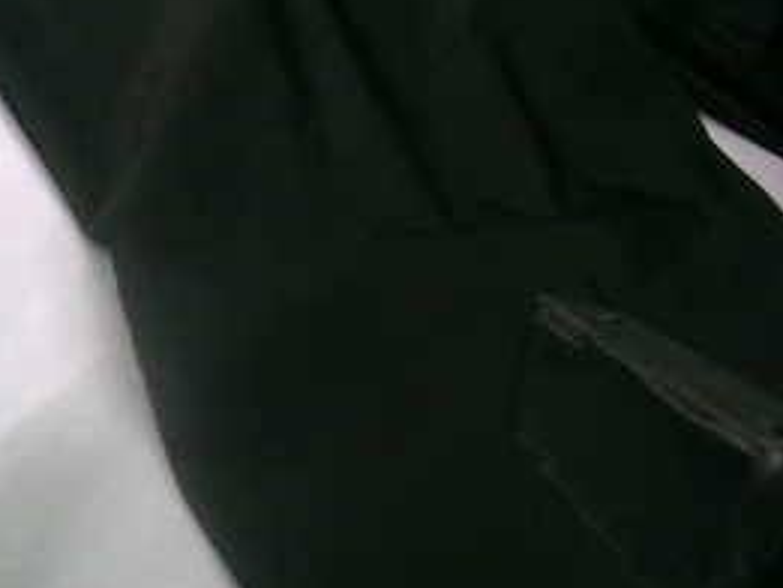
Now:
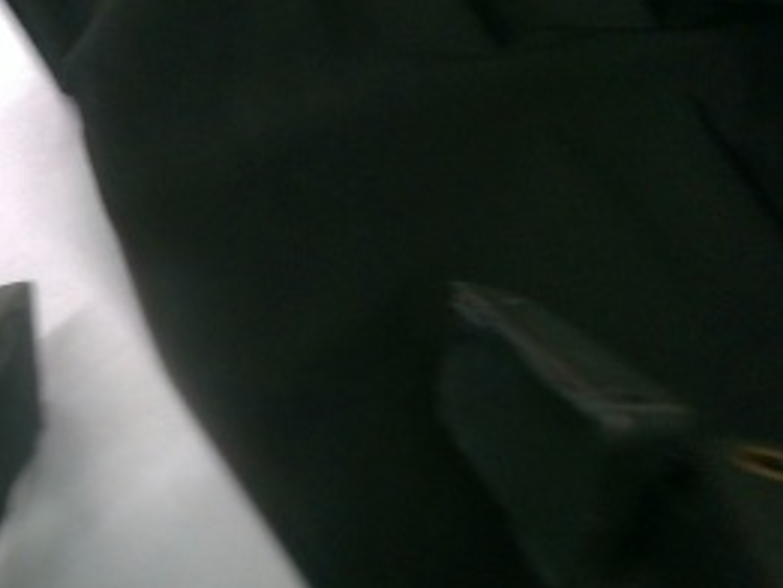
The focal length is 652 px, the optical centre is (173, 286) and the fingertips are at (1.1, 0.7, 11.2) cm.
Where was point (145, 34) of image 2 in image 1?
[161, 194]
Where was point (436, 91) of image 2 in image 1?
[392, 255]
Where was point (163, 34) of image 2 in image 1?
[176, 194]
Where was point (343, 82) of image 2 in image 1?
[319, 243]
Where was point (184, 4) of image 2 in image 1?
[193, 169]
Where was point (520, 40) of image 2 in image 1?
[460, 213]
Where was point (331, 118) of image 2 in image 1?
[312, 276]
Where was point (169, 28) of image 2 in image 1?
[181, 189]
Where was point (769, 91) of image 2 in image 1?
[631, 267]
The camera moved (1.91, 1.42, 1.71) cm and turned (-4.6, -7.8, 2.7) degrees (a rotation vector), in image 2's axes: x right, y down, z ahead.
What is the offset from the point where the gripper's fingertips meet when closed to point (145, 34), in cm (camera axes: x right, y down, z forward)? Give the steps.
Same point in image 1: (161, 194)
Lens distortion: small
Corrected for the turn = (161, 194) rotated by (4.6, 7.8, -2.7) degrees = (245, 138)
Shift in y = 138 - 34 = 104 px
Pixels from centre = 138 - 286 = -148 px
Depth = (focal length · move down - pixels from centre · move ahead) / shift = (652 · 1.42 - (-148) · 1.71) / 104 = (925.84 - (-253.08)) / 104 = 1178.92 / 104 = 11.3 cm
Right of the camera = (x - centre x) · depth / focal length = (145 - 173) · 11.3 / 652 = -0.5 cm
Down from the camera = (y - centre y) · depth / focal length = (34 - 286) · 11.3 / 652 = -4.4 cm
Offset = (right, down, depth) - fingertips = (-0.5, -4.4, 11.3) - (1.1, 0.7, 11.2) = (-1.6, -5.1, 0.1) cm
Would closing now pinch that exact spot? no
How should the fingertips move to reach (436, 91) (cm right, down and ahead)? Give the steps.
Same point in image 1: (392, 255)
Lens distortion: small
Corrected for the turn = (392, 255) rotated by (4.6, 7.8, -2.7) degrees = (495, 186)
Shift in y = 186 - 91 = 95 px
Pixels from centre = 186 - 286 = -100 px
Depth = (focal length · move down - pixels from centre · move ahead) / shift = (652 · 1.42 - (-100) · 1.71) / 95 = (925.84 - (-171)) / 95 = 1096.84 / 95 = 11.5 cm
Right of the camera = (x - centre x) · depth / focal length = (436 - 173) · 11.5 / 652 = 4.6 cm
Down from the camera = (y - centre y) · depth / focal length = (91 - 286) · 11.5 / 652 = -3.4 cm
Offset = (right, down, depth) - fingertips = (4.6, -3.4, 11.5) - (1.1, 0.7, 11.2) = (3.5, -4.1, 0.3) cm
Would closing now pinch that exact spot? no
